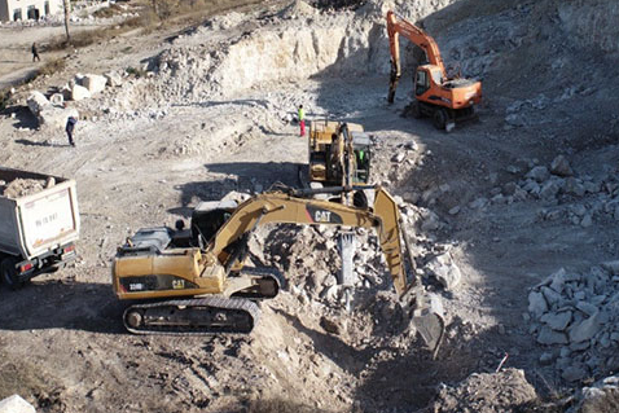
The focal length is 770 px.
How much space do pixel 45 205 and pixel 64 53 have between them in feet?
65.1

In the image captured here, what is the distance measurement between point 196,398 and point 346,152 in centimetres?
686

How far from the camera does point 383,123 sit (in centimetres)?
2100

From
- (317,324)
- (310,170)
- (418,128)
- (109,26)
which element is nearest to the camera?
(317,324)

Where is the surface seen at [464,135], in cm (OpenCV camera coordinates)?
(404, -186, 1976)

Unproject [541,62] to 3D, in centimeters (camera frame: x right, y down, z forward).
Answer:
(717, -442, 2297)

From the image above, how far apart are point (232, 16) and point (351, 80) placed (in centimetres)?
514

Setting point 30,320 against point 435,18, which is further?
point 435,18

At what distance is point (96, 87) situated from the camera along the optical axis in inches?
913

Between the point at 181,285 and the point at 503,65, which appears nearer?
the point at 181,285

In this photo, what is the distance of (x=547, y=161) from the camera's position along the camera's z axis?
18.3 metres

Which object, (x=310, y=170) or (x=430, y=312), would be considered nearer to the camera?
(x=430, y=312)

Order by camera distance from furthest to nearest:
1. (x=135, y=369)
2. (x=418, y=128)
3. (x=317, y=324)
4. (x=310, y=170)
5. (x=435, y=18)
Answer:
1. (x=435, y=18)
2. (x=418, y=128)
3. (x=310, y=170)
4. (x=317, y=324)
5. (x=135, y=369)

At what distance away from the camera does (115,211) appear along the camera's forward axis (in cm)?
1673

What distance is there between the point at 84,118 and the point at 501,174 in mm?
11755

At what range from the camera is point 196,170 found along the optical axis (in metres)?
19.0

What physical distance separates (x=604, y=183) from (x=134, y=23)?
2413 centimetres

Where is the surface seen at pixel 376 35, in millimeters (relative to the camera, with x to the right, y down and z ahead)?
(2301, -5904, 26120)

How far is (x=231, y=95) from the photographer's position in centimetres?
2407

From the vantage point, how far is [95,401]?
33.4 feet

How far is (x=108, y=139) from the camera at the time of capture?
20983 mm

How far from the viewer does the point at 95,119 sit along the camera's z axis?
2220 centimetres

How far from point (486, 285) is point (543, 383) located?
3.21 meters
